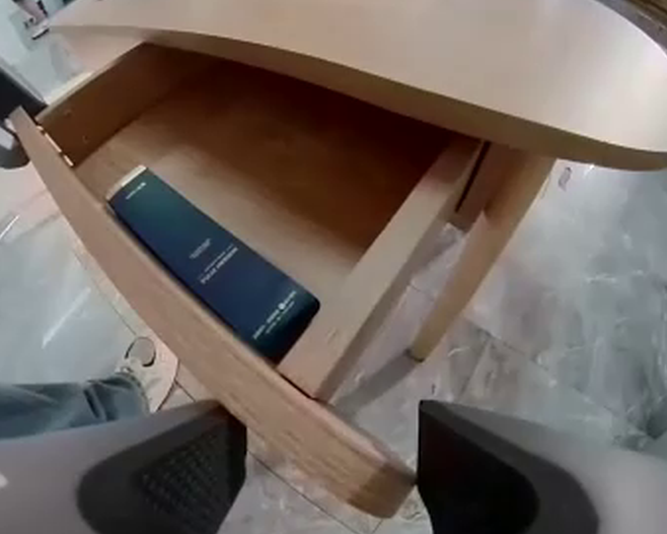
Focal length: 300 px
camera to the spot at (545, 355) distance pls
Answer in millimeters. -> 482 mm
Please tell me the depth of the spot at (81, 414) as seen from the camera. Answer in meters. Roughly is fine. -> 0.32 m
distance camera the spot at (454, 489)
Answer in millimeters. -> 68 mm
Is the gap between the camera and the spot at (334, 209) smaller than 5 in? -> no
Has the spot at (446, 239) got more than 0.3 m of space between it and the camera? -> yes
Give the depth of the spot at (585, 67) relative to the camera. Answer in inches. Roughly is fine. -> 5 in
